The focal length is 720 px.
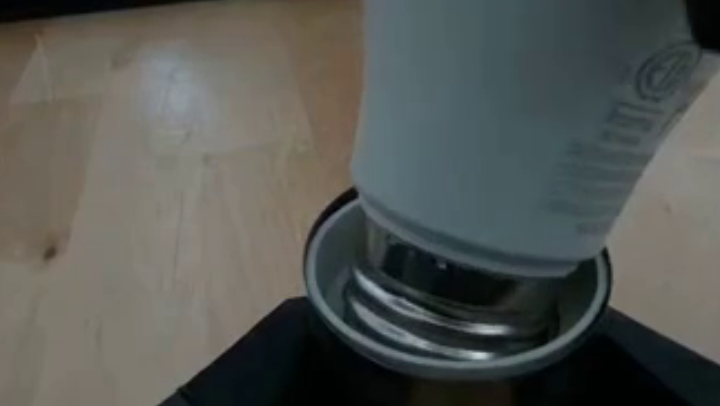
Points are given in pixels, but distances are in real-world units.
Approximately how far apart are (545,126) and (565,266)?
0.82 inches

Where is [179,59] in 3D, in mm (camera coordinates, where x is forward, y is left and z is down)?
(362, 89, -71)

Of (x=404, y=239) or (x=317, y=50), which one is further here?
(x=317, y=50)

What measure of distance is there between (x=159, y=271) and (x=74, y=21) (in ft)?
0.84

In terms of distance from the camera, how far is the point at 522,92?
6.5cm

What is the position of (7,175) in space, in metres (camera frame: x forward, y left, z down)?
(0.275, 0.132, -0.010)

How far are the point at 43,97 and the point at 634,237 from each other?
0.26 meters

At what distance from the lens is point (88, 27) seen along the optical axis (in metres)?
0.41

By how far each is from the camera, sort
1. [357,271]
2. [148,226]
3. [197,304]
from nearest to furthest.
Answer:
[357,271] → [197,304] → [148,226]

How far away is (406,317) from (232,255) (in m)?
0.15

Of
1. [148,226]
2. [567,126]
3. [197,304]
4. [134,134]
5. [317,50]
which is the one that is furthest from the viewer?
[317,50]

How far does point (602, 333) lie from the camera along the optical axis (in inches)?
3.65

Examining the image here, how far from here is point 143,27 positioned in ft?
1.32

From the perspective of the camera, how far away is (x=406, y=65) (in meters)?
0.07

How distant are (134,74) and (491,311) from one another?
30.3 centimetres

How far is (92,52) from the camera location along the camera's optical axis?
0.37 meters

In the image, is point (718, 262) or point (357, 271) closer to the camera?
point (357, 271)

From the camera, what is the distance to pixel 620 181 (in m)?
0.07

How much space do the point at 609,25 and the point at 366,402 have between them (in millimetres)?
51

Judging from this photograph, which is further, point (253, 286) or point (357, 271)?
point (253, 286)

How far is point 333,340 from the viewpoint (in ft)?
0.28

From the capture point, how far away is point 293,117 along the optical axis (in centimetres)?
30.2

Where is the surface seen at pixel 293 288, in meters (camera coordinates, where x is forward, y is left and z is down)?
(0.211, 0.019, 0.025)
